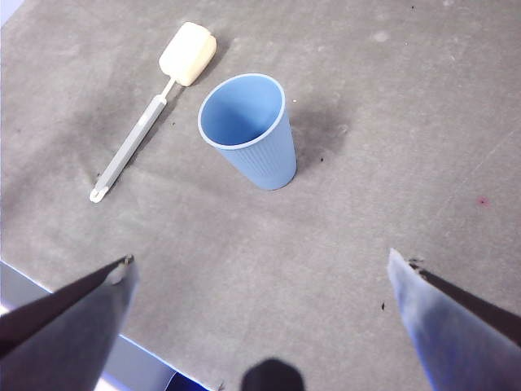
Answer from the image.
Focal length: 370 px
Find the gripper displacement, left-right and up-down in the camera view, that aligns it with the blue cup. Tell me briefly. The move is 2.4 cm left and 0.4 cm up.
